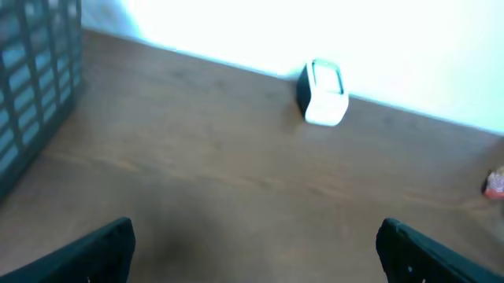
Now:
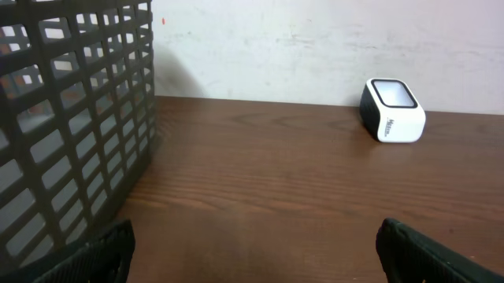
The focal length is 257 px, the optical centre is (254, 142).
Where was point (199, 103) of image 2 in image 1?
[135, 49]
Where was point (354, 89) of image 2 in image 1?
[296, 64]
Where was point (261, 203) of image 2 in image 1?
[188, 168]
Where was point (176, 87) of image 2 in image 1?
[111, 22]
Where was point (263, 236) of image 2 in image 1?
[186, 199]
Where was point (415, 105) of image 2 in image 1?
[342, 92]
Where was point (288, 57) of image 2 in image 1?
[239, 18]
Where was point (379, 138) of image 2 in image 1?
[306, 119]
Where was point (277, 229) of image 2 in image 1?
[200, 194]
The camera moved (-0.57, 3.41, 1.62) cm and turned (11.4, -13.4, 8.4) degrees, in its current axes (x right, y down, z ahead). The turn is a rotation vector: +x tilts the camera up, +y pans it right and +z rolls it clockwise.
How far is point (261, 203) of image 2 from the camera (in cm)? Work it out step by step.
Same point in image 1: (188, 168)
Lens distortion: small
With the camera's turn undone = (188, 168) rotated by (-11.4, 13.4, -8.4) degrees = (256, 225)
Shift in y = 225 − 203 = 22 px
Pixels from centre = 225 − 142 = 83 px
Depth = (focal length × move down − pixels from centre × move ahead) ÷ shift = (257 × 3.41 − 83 × 1.62) ÷ 22 = (876.37 − 134.46) ÷ 22 = 741.91 ÷ 22 = 33.7 cm
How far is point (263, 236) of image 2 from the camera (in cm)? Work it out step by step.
Same point in image 1: (186, 199)
Lens distortion: small
With the camera's turn undone = (186, 199) rotated by (-11.4, 13.4, -8.4) degrees = (258, 259)
Shift in y = 259 − 236 = 23 px
Pixels from centre = 259 − 142 = 117 px
Depth = (focal length × move down − pixels from centre × move ahead) ÷ shift = (257 × 3.41 − 117 × 1.62) ÷ 23 = (876.37 − 189.54) ÷ 23 = 686.83 ÷ 23 = 29.9 cm
